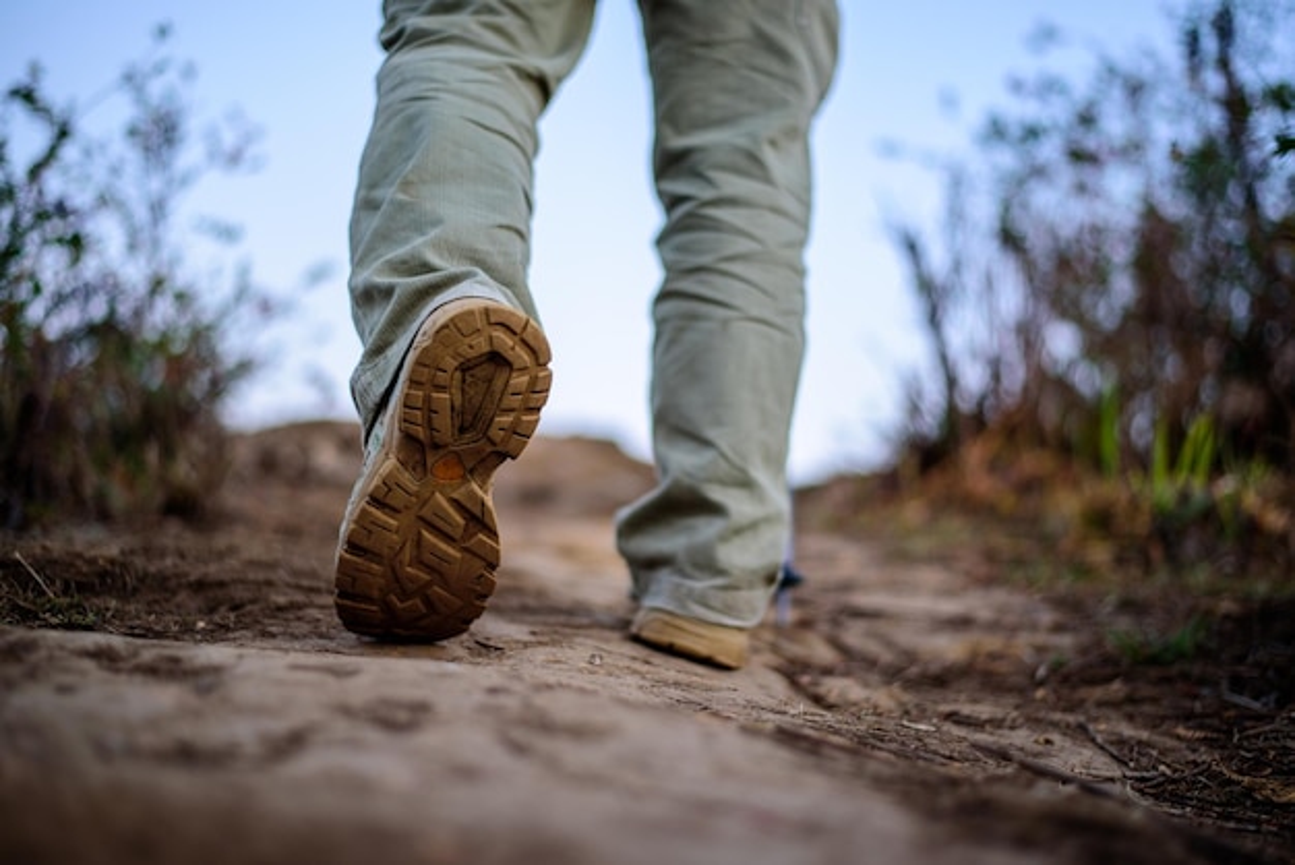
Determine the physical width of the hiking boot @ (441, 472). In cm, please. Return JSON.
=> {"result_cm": 9}
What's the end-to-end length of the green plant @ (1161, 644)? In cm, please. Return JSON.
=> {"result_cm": 10}
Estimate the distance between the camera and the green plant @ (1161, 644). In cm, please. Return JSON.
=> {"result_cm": 177}
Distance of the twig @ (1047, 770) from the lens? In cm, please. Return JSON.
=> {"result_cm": 105}
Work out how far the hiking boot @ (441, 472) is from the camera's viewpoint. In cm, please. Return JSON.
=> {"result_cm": 121}
